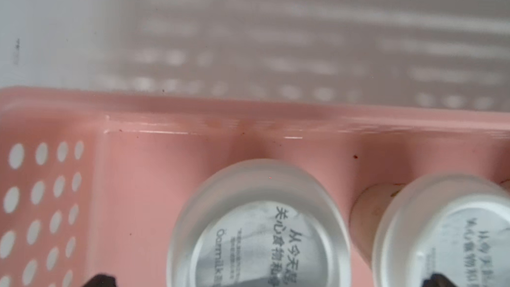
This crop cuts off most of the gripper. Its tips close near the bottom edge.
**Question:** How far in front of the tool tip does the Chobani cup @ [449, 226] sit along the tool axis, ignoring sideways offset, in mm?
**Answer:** 33

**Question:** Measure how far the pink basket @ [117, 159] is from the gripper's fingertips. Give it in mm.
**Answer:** 129

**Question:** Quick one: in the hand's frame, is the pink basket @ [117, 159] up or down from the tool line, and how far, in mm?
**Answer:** down: 25

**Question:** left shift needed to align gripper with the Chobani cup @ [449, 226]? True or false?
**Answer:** False

